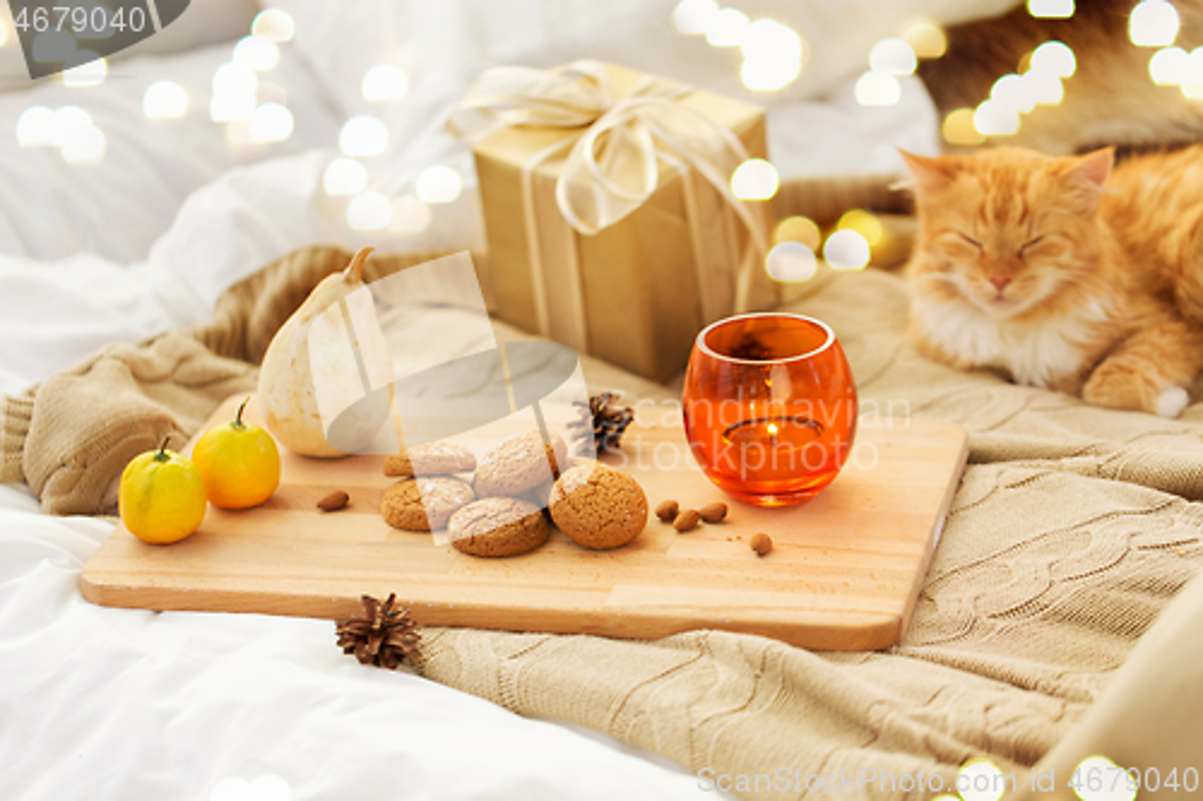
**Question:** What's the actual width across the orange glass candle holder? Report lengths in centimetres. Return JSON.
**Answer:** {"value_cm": 8.3}

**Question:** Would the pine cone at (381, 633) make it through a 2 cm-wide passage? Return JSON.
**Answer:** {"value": false}

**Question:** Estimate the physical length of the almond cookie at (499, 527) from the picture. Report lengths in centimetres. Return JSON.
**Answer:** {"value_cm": 4.8}

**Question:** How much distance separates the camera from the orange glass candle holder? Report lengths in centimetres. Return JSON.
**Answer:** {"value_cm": 75.0}

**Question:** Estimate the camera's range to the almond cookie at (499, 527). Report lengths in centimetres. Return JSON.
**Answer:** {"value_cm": 75.2}

